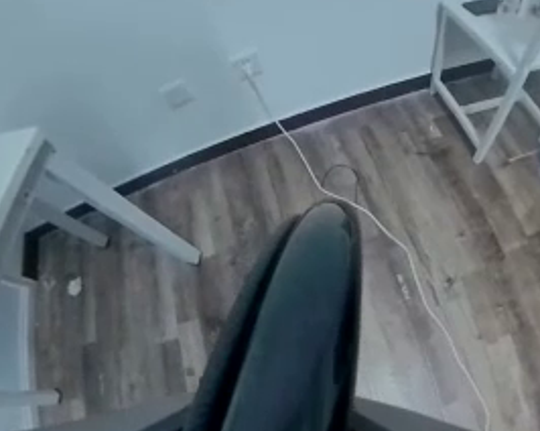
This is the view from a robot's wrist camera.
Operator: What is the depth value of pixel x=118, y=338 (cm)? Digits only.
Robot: 110.7
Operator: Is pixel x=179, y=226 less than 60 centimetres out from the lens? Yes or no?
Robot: No
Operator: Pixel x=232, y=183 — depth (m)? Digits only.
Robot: 1.262
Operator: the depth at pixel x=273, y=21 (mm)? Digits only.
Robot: 865
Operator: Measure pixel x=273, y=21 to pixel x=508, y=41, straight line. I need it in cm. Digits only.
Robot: 71.3
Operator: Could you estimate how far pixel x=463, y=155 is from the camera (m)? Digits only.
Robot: 1.065
